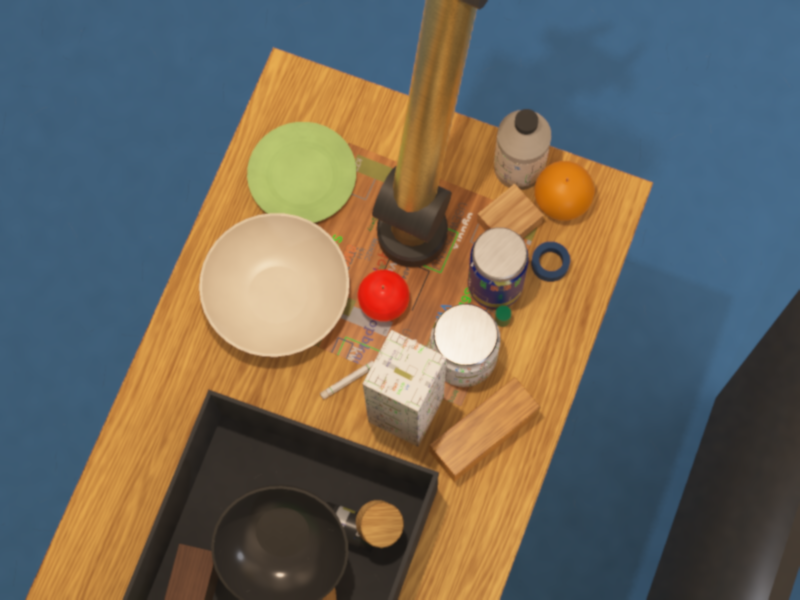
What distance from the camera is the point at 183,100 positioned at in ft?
10.63

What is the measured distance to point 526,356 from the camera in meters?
2.12

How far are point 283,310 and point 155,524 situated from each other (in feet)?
1.14

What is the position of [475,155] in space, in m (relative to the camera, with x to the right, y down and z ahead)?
(0.102, -0.196, 2.204)

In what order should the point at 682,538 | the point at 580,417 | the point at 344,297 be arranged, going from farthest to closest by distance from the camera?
1. the point at 580,417
2. the point at 682,538
3. the point at 344,297

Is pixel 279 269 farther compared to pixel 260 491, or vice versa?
pixel 279 269

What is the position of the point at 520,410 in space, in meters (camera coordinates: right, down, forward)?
(0.152, 0.140, 2.058)

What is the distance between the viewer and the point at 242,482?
6.818 feet

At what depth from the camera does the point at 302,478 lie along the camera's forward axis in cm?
207.9

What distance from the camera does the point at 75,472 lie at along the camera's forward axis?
3.03 m

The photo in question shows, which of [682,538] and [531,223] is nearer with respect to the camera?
[531,223]

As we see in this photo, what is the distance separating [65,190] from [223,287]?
45.34 inches

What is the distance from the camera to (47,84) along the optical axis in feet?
10.67

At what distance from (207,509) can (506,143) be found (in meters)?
0.60

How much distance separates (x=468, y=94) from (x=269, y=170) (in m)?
1.11

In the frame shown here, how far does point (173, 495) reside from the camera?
1.98 m

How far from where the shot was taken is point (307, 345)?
6.809 ft
